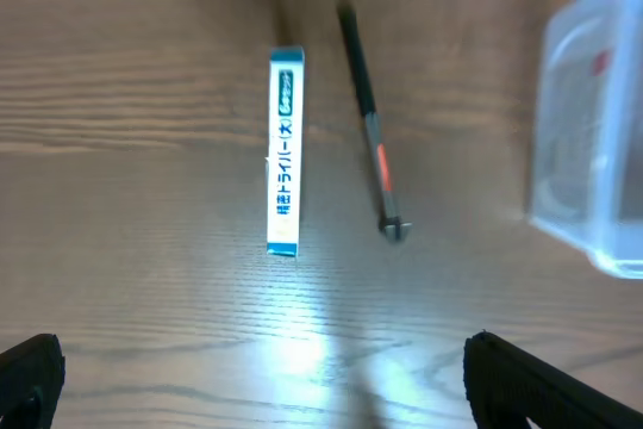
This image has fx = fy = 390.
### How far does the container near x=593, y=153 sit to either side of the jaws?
0.187 m right

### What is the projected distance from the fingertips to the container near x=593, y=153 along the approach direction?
0.147 m

